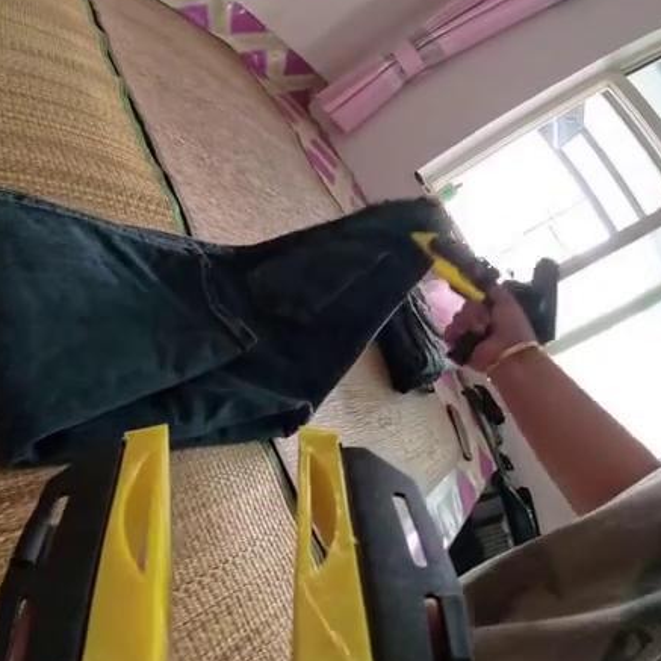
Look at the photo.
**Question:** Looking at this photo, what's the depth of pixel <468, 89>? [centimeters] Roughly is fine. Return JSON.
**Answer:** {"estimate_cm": 205}

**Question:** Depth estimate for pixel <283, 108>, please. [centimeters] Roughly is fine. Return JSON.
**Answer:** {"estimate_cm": 194}

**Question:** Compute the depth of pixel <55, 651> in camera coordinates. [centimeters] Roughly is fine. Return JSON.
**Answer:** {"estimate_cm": 5}

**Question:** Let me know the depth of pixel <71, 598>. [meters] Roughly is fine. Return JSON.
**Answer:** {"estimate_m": 0.06}

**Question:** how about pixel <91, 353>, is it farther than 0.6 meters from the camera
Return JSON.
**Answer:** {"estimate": false}

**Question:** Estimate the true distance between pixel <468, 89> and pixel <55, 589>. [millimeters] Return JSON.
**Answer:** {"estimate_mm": 2509}

